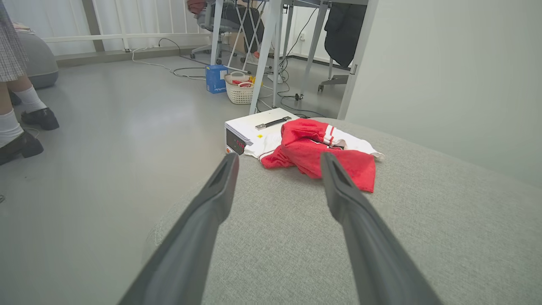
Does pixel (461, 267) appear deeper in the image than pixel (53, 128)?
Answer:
no
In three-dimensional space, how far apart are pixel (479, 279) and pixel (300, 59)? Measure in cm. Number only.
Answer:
330.9
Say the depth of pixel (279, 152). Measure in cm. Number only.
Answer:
33.8
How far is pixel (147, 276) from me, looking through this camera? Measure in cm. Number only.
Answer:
5.3
